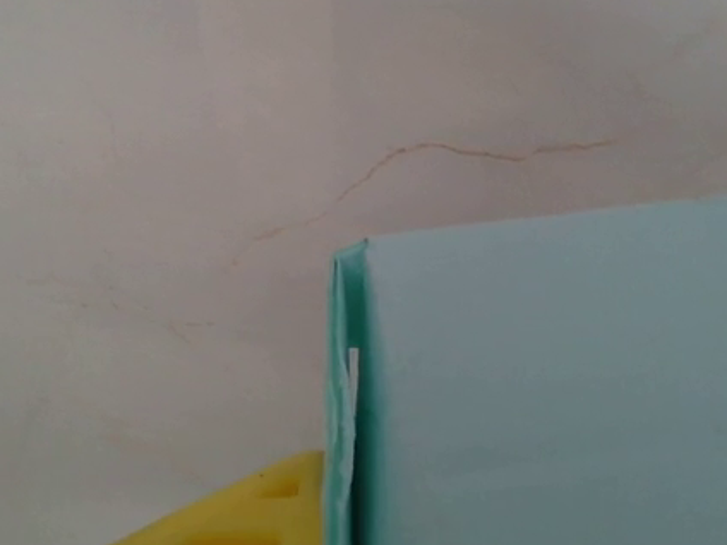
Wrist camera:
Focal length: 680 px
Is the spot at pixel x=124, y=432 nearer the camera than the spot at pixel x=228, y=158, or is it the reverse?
The spot at pixel x=124, y=432
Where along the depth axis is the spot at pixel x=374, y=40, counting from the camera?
23 cm
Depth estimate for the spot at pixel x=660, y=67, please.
23 cm
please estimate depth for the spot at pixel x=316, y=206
21 cm
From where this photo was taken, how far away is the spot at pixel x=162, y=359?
19 cm
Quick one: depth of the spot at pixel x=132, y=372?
19 cm
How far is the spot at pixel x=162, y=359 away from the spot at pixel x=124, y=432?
2 cm
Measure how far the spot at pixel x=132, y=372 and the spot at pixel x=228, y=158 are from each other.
7 cm
